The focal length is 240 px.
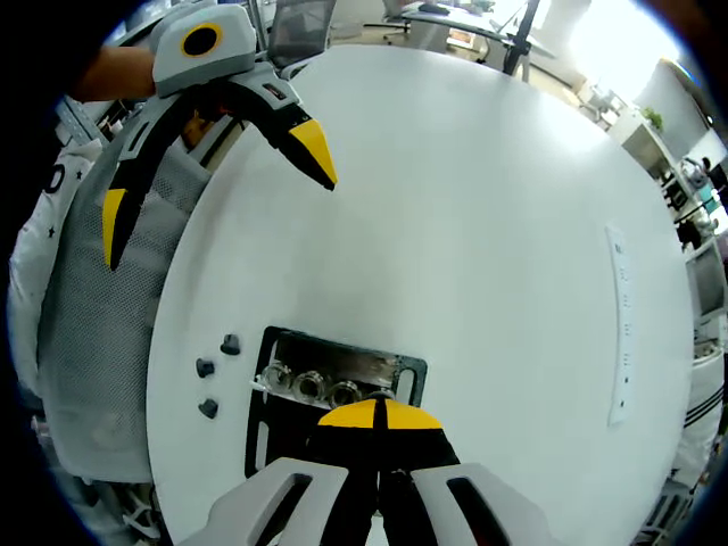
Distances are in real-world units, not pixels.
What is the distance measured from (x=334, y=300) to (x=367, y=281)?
3.2 centimetres

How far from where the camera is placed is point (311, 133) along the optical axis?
11.9cm

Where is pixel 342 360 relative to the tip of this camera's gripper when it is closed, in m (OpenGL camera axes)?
(-0.025, 0.018, -0.019)

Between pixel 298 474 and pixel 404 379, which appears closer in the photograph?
pixel 298 474

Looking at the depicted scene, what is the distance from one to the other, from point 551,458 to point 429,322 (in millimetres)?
215

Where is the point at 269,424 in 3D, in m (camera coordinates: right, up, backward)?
(-0.090, -0.113, -0.165)

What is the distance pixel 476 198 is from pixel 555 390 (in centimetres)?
22.1

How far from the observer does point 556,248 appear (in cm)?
22.1

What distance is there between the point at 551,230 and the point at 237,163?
0.397m

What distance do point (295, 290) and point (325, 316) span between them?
36 mm

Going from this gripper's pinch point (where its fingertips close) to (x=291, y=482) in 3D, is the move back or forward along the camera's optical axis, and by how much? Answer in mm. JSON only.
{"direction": "back", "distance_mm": 78}

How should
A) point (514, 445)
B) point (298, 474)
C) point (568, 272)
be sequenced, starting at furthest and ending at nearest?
point (568, 272) > point (514, 445) > point (298, 474)

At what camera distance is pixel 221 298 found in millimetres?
196

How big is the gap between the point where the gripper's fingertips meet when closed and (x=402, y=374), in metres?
0.060

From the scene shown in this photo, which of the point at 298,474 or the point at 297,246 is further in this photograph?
the point at 297,246

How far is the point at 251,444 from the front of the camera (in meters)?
0.159

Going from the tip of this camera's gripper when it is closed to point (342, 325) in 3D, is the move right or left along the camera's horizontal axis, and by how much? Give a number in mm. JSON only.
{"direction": "left", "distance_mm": 31}

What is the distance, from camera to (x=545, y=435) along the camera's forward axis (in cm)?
16.7

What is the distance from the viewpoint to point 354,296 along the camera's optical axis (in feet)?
0.655

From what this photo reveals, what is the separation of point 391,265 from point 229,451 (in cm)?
23.5

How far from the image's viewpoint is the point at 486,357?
0.619 ft

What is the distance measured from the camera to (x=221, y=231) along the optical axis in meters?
0.214

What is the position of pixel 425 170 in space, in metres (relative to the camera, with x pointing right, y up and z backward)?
(0.055, 0.132, -0.238)

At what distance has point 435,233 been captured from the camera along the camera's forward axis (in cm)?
21.7

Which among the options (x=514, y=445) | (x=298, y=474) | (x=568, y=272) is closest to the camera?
(x=298, y=474)

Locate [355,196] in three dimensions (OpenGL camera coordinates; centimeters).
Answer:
(-2.1, 9.3, -22.6)
